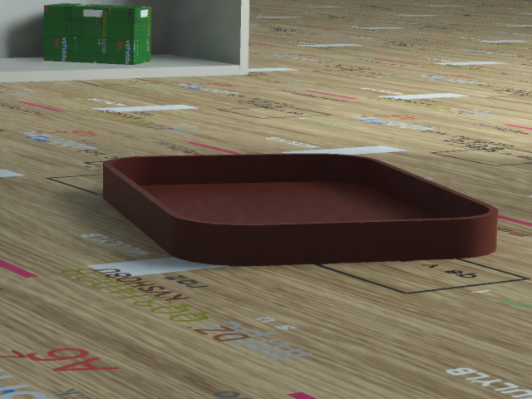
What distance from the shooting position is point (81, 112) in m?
1.774

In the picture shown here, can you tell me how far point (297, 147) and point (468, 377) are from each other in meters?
0.786

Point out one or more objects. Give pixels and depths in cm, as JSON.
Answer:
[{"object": "tray", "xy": [295, 201], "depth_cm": 121.6}]

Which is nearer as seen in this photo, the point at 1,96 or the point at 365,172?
the point at 365,172

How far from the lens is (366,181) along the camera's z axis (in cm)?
129.3

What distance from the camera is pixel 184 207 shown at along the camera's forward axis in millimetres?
1181

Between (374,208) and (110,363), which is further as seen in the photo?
(374,208)

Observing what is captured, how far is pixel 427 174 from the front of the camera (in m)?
1.382

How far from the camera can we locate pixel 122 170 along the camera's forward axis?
1260 mm

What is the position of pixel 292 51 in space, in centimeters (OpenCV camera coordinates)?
(4.1, -23.3, 268.4)

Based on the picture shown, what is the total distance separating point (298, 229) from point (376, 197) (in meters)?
0.250

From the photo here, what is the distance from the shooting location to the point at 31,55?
230.6cm

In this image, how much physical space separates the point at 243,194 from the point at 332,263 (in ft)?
0.786

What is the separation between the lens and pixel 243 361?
78.1 cm

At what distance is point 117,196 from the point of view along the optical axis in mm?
1178

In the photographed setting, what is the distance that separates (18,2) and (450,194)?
1.264m

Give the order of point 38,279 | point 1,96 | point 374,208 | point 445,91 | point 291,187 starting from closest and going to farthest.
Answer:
point 38,279 < point 374,208 < point 291,187 < point 1,96 < point 445,91

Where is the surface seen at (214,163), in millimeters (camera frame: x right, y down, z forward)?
(-39, -27, 1288)
